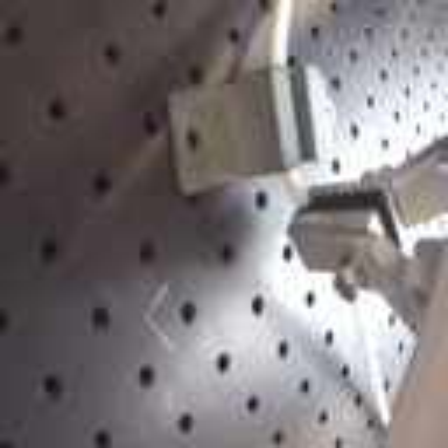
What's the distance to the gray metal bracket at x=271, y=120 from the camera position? 13 centimeters
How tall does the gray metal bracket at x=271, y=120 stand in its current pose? 3 centimeters
